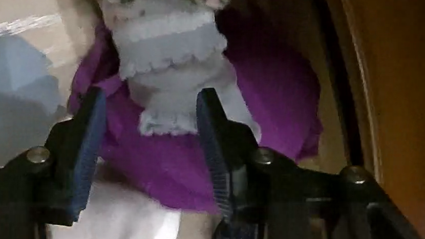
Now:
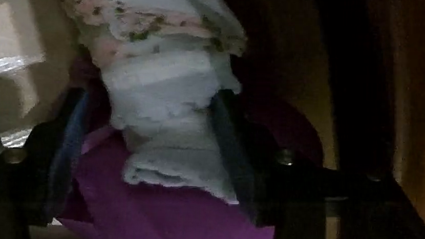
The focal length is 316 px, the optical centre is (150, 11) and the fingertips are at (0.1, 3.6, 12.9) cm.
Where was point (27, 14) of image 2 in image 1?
out of view
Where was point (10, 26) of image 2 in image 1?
out of view
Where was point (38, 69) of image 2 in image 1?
[72, 24]
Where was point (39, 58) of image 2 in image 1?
[73, 15]
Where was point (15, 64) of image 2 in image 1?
[54, 20]
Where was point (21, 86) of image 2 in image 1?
[60, 36]
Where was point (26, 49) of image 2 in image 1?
[63, 8]
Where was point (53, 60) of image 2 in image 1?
[83, 18]
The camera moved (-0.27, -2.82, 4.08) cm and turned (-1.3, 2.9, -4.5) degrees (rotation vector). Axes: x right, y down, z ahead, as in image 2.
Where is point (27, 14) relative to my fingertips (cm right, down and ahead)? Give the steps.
Match in image 1: out of view, so can't triangulate
Depth ≈ 14.3 cm
Right of the camera ≈ -5.8 cm
Down from the camera ≈ 0.2 cm
Offset = (right, down, depth) − fingertips = (-5.8, 0.2, 14.3) − (0.1, 3.6, 12.9) = (-5.9, -3.4, 1.4) cm
Between the fingers? no
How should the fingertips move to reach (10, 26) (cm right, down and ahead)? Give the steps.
Match in image 1: out of view, so can't triangulate
Depth ≈ 13.7 cm
Right of the camera ≈ -6.5 cm
Down from the camera ≈ 0.7 cm
Offset = (right, down, depth) − fingertips = (-6.5, 0.7, 13.7) − (0.1, 3.6, 12.9) = (-6.6, -2.9, 0.8) cm
Between the fingers? no
